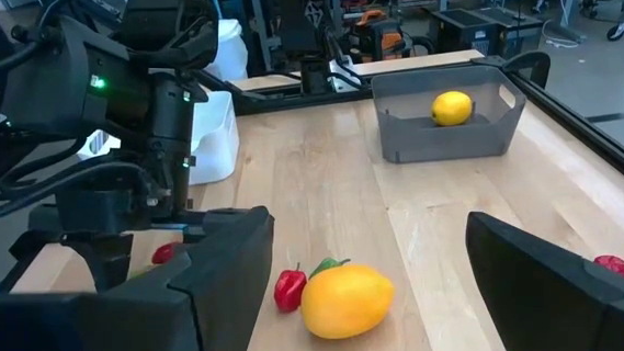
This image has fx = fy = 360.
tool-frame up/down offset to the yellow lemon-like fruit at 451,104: Down: 0.048 m
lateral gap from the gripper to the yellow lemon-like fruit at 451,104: Right: 0.147 m
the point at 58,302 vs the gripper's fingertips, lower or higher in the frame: Lower
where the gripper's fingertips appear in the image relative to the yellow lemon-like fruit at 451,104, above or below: Below
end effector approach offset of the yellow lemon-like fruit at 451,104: 0.420 m
